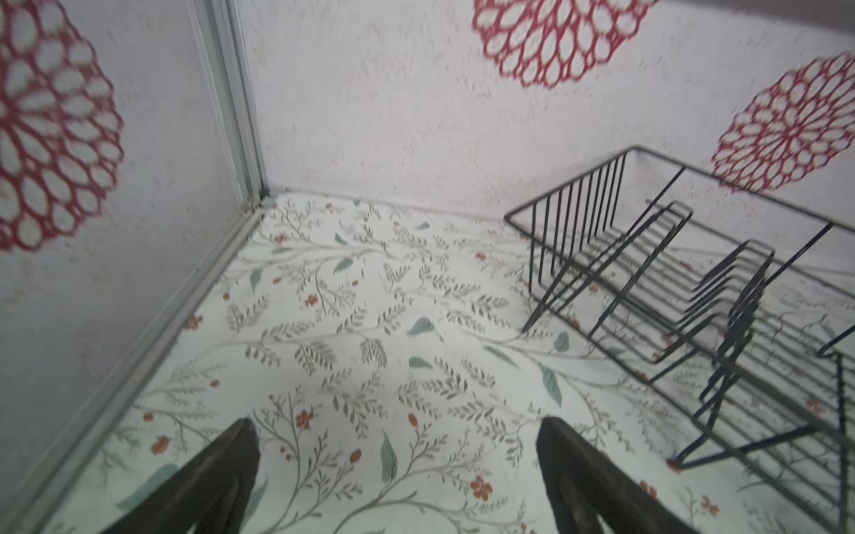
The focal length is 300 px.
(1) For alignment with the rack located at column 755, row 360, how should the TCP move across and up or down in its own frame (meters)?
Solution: Right by 0.375 meters, then down by 0.137 meters.
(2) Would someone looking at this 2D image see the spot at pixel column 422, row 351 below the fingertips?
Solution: No.
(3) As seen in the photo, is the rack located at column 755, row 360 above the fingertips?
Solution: Yes.
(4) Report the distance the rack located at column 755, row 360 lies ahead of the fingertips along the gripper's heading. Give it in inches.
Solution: 6.8 inches.
